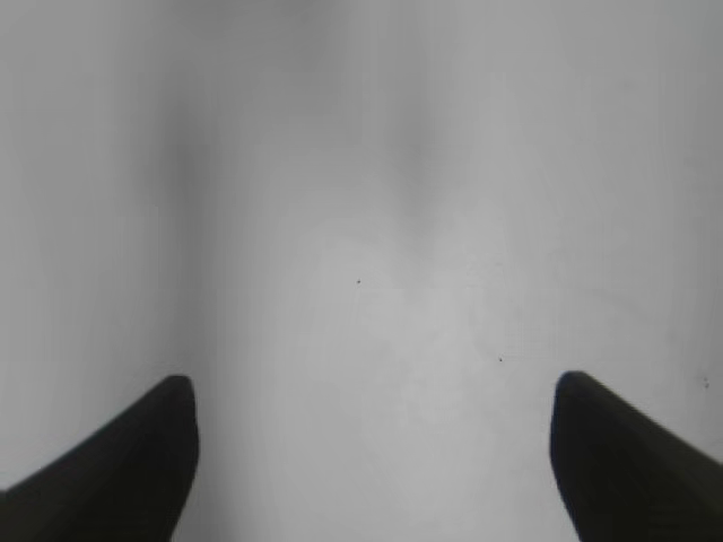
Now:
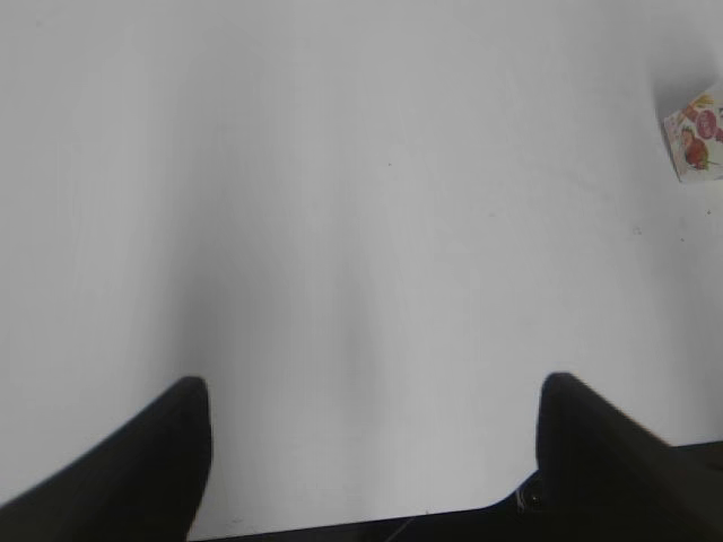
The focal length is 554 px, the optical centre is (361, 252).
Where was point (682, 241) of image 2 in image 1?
out of view
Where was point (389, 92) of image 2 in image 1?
[356, 158]
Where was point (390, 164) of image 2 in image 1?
[356, 273]
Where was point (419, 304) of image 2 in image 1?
[392, 460]
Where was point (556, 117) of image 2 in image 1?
[612, 201]
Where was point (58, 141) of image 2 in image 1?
out of view
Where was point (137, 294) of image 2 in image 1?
[35, 442]
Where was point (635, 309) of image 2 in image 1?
hidden
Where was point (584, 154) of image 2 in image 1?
[645, 259]
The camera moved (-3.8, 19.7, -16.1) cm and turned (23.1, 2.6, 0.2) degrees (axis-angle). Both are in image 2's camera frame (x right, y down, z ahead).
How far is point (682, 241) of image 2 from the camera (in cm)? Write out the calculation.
Same point in image 1: out of view, so can't triangulate
Estimated depth ≈ 42.4 cm
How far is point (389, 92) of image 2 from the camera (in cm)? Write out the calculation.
Same point in image 1: (356, 158)
Lens distortion: small
Corrected for the turn = (356, 158) rotated by (-23.1, -2.6, -0.2) degrees = (330, 385)
Parallax in y = 385 − 92 = 293 px
Pixels from centre = 385 − 252 = 133 px
Depth = (focal length × move down − pixels from centre × move ahead) / parallax = (554 × 19.7 − 133 × (-16.1)) / 293 = (10913.8 − (-2141.3)) / 293 = 13055.1 / 293 = 44.6 cm
